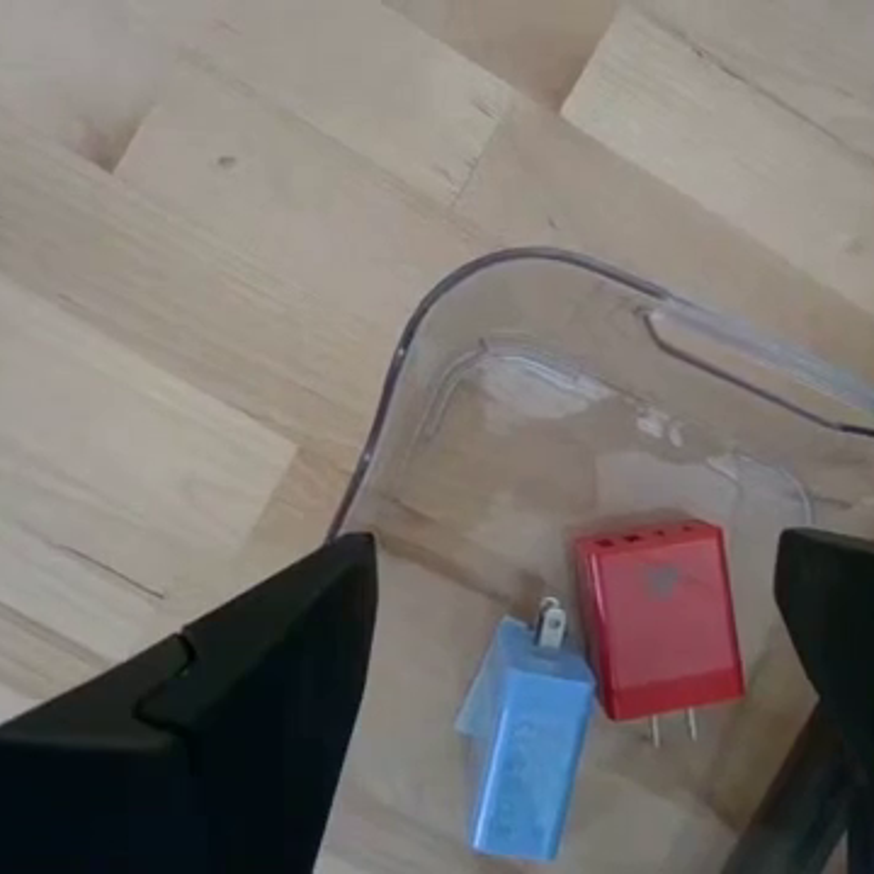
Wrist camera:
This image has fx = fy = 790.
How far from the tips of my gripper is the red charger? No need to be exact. approx 0.15m
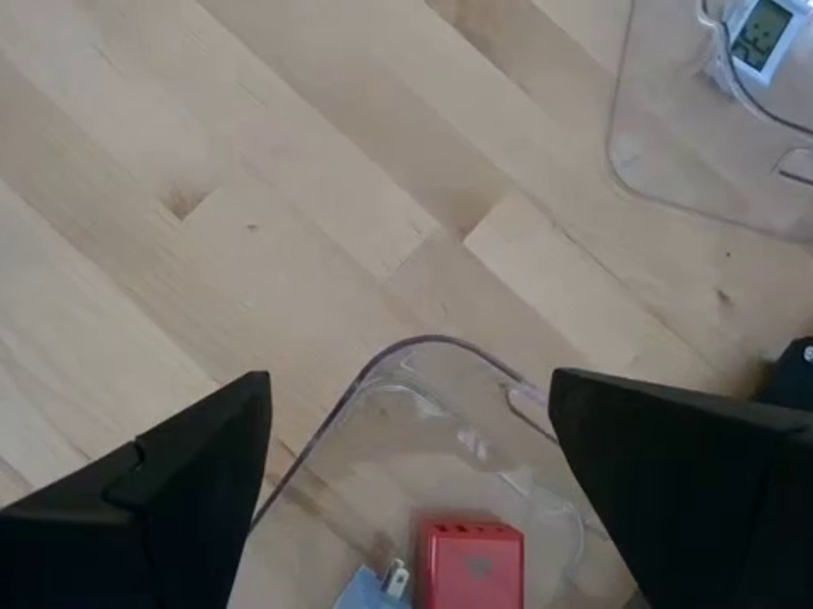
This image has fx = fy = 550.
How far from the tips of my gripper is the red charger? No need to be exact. approx 0.18m
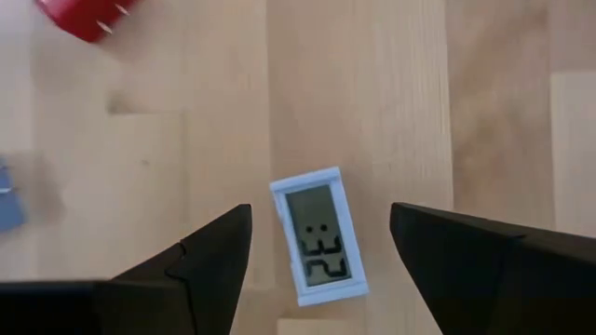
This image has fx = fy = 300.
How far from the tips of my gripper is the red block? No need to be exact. approx 0.17m
